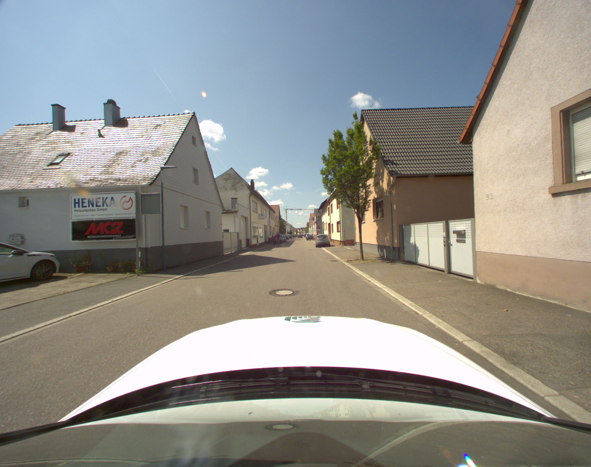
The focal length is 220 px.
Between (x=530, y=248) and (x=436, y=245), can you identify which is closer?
(x=530, y=248)

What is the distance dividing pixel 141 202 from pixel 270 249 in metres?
14.8

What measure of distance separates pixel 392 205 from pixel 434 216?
2.02 metres

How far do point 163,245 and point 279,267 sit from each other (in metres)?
5.56

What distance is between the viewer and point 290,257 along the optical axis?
48.1 feet

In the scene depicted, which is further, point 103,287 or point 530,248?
point 103,287

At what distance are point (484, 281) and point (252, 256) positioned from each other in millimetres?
13341

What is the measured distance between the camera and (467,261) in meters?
6.56

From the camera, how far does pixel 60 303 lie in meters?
5.51

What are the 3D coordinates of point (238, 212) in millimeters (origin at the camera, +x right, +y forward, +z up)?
(-6298, 22826, 1983)

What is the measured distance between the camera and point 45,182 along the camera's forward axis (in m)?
10.7

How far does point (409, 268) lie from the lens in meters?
8.56

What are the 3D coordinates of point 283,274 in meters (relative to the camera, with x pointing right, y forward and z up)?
(-0.64, 8.48, -1.60)

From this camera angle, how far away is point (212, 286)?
22.2 feet

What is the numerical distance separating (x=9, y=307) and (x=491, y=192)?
468 inches

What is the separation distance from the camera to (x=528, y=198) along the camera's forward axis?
15.2ft

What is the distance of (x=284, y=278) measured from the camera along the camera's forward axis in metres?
7.57

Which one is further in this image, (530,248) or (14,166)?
(14,166)

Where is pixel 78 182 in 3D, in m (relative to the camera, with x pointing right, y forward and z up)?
(-10.38, 10.38, 2.28)

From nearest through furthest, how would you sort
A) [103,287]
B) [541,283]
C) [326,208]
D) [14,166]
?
[541,283]
[103,287]
[14,166]
[326,208]

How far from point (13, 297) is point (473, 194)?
42.4ft

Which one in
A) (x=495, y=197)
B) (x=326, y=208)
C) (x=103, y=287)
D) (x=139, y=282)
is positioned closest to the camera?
(x=495, y=197)

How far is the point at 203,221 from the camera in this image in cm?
1503
